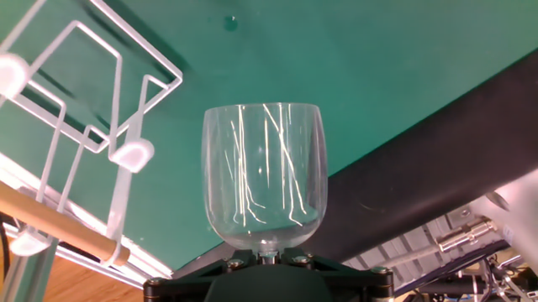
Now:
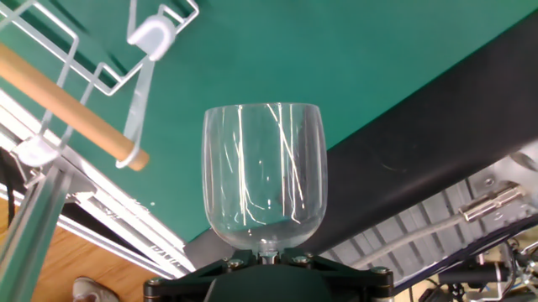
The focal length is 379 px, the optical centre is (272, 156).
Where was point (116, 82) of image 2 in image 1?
[103, 140]
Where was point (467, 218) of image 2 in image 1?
[442, 249]
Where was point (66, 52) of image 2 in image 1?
[56, 117]
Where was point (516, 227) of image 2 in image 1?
[492, 248]
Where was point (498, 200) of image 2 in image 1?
[472, 233]
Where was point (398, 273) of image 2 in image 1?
hidden
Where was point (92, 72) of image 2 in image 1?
[82, 133]
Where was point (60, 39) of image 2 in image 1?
[50, 105]
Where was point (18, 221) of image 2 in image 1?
[15, 277]
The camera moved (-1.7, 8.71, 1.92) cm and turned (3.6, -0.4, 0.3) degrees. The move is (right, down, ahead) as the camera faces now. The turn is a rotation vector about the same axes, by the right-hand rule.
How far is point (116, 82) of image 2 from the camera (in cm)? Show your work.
Match in image 1: (103, 140)
Lens distortion: small
Corrected for the turn = (103, 140) rotated by (-3.6, 0.4, -0.3) degrees = (106, 165)
Disparity in y = 165 − 82 = 83 px
Pixels from centre = 165 − 156 = 9 px
Depth = (focal length × move down − pixels from centre × move ahead) ÷ disparity = (379 × 8.71 − 9 × 1.92) ÷ 83 = (3301.09 − 17.28) ÷ 83 = 3283.81 ÷ 83 = 39.6 cm
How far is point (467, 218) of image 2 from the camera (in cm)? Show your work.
Match in image 1: (442, 249)
Lens distortion: small
Corrected for the turn = (442, 249) rotated by (-3.6, 0.4, -0.3) degrees = (449, 274)
Disparity in y = 274 − 218 = 56 px
Pixels from centre = 274 − 156 = 118 px
Depth = (focal length × move down − pixels from centre × move ahead) ÷ disparity = (379 × 8.71 − 118 × 1.92) ÷ 56 = (3301.09 − 226.56) ÷ 56 = 3074.53 ÷ 56 = 54.9 cm
